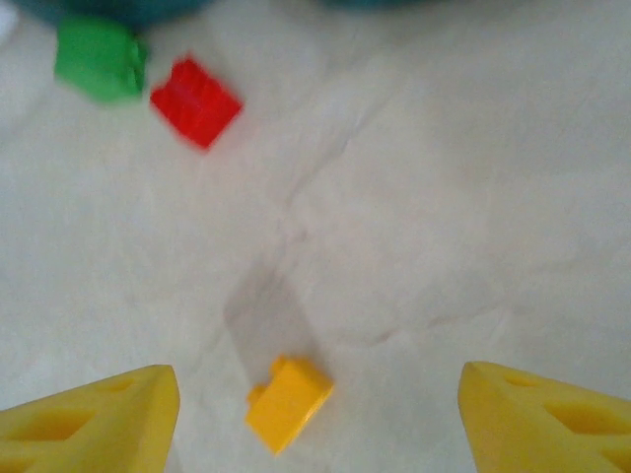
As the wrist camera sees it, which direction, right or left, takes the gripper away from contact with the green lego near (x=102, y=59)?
right
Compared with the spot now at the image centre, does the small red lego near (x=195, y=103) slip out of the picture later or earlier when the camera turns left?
later
